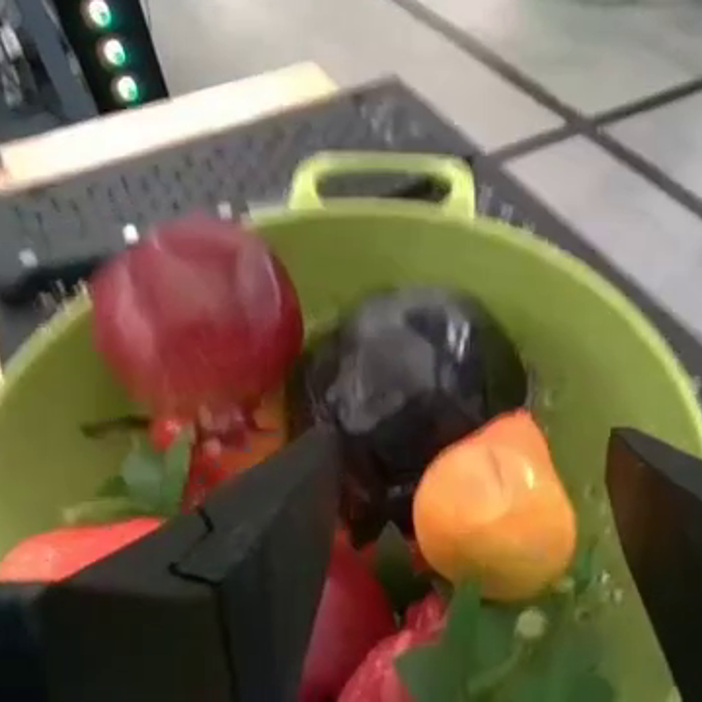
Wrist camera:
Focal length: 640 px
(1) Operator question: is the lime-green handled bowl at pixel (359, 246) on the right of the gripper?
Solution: No.
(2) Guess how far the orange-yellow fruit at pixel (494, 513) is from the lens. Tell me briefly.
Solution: Looks like 0.114 m.
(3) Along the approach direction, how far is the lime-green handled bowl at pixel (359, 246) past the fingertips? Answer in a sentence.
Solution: That'd be 0.082 m.
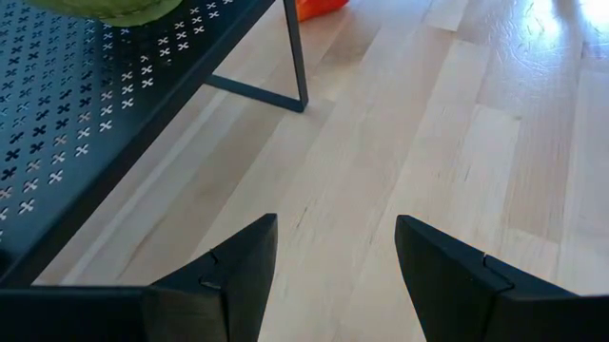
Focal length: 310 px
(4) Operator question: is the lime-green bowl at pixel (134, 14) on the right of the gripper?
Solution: No.
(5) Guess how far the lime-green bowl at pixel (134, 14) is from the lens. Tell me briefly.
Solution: Looks like 0.182 m.
